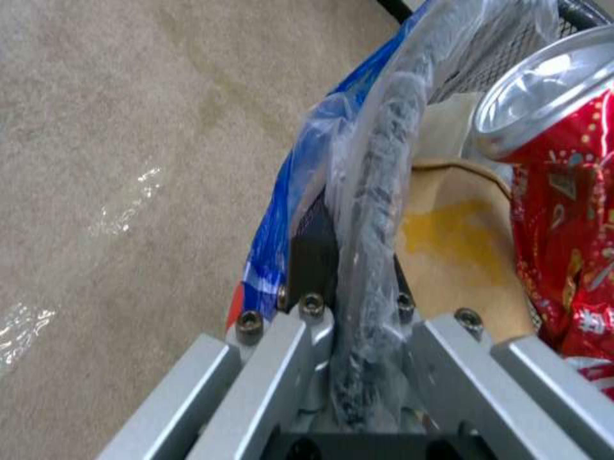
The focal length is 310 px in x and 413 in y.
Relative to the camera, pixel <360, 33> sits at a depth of 99.0 cm.
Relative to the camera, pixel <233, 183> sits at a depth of 57.9 cm.
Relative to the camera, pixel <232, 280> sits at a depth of 50.9 cm.
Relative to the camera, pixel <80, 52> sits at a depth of 53.9 cm.
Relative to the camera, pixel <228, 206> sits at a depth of 55.5 cm.
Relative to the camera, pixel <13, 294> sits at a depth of 38.1 cm.
